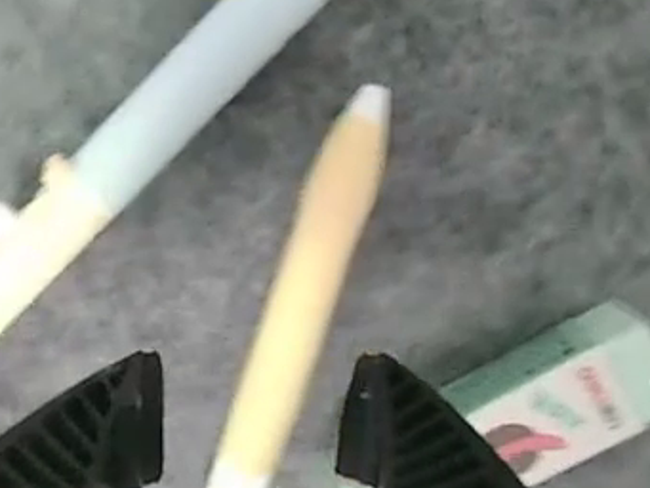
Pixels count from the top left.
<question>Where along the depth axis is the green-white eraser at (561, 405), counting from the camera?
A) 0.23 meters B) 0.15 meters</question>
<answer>B</answer>
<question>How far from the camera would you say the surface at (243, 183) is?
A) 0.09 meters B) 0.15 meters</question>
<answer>B</answer>
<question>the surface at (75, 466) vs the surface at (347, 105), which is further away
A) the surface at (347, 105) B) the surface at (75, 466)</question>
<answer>A</answer>
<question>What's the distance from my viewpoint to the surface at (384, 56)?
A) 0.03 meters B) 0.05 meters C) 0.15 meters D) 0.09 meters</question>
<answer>C</answer>
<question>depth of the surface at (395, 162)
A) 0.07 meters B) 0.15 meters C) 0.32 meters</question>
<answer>B</answer>
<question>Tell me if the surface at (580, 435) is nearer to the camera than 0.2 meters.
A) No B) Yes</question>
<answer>B</answer>
